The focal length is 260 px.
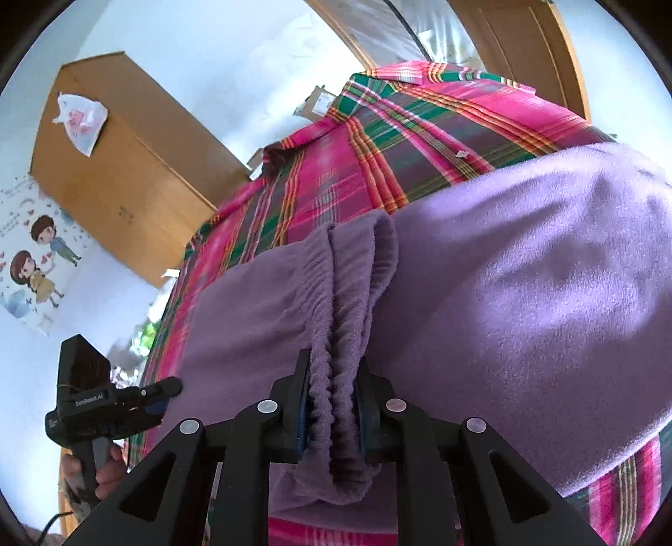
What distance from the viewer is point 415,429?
6.4 cm

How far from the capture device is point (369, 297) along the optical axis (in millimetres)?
119

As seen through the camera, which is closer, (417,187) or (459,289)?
(459,289)

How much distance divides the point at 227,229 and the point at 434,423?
0.526 metres

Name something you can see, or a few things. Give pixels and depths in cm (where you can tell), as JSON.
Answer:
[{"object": "purple garment", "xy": [524, 286], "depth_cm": 9.0}, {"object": "wooden cabinet", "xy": [122, 167]}, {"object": "plaid cloth", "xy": [402, 139], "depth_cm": 26.8}, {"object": "white plastic bag", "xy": [82, 122]}]

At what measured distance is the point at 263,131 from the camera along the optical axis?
4.295ft

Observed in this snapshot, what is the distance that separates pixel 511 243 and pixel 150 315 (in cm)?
120.6

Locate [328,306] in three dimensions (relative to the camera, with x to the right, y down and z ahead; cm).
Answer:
(-0.3, 0.8, 11.5)

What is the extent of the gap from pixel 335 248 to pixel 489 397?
0.344ft

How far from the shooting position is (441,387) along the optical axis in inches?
3.79

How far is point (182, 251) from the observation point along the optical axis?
122.0 centimetres

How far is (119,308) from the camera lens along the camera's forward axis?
1.154m

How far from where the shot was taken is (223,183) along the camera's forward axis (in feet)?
3.969

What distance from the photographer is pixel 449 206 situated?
0.136 metres

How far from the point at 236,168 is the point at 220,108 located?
0.411m

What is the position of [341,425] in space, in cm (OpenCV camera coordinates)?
(0.2, 4.8, 8.2)

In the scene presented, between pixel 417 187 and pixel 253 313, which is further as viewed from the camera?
pixel 417 187
